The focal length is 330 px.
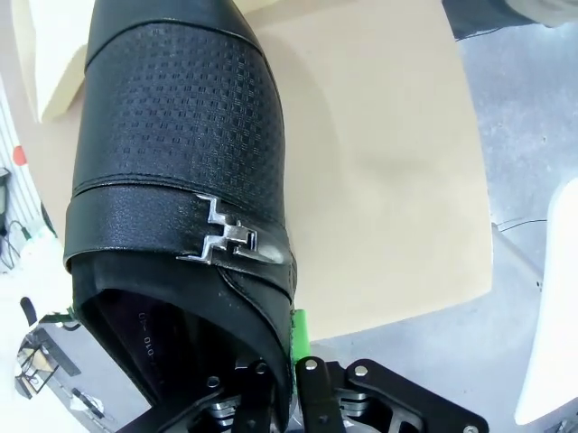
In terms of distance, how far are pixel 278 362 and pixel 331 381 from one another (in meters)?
0.018

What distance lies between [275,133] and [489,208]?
1.074ft

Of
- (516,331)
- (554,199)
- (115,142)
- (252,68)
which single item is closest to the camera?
(115,142)

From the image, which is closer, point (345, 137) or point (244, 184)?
point (244, 184)

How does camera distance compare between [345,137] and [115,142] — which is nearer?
[115,142]

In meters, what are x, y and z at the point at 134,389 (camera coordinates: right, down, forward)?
(-1.120, 1.180, 2.008)

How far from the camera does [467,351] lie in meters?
1.476

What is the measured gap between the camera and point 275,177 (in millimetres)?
122

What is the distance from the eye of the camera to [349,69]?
11.95 inches

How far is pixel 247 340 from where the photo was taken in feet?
0.312

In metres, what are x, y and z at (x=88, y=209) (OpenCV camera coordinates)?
(-0.059, -0.005, 0.085)

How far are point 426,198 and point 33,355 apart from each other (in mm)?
3099

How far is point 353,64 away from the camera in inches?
11.84

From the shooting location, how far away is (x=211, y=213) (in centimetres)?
9.5

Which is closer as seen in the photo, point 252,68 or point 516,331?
point 252,68

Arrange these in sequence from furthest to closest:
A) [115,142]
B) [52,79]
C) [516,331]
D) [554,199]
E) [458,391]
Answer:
1. [458,391]
2. [516,331]
3. [554,199]
4. [52,79]
5. [115,142]

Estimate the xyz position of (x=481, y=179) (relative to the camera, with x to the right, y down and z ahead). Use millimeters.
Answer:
(222, -55, 328)

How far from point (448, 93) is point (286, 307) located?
0.304 metres

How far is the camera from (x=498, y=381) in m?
1.554

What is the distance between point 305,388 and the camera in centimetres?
9.0

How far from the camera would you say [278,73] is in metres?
0.313

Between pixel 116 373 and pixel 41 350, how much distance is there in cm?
83.9

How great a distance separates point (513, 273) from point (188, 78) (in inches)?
62.44
